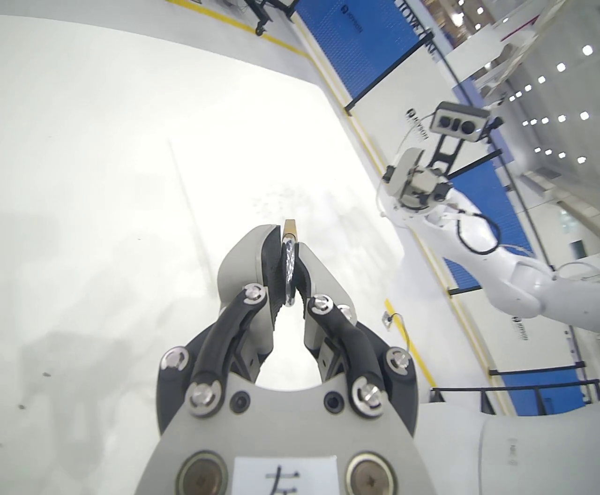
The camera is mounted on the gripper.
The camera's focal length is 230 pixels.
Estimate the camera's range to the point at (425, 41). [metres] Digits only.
2.02

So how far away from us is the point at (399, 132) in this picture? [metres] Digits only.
2.51

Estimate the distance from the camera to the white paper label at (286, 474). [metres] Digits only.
0.05

